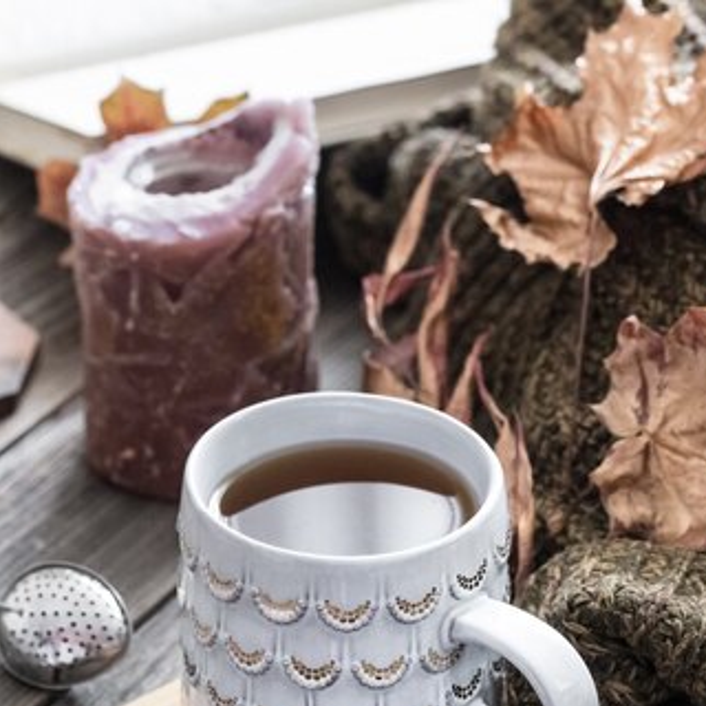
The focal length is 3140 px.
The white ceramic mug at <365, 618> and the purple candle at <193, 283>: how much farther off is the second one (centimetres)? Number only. 15.3
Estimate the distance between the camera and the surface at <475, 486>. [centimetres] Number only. 94.9
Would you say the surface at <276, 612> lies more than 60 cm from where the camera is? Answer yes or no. yes
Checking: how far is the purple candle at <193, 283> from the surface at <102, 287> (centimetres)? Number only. 3.3
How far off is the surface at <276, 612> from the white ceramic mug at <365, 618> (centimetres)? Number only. 2.6
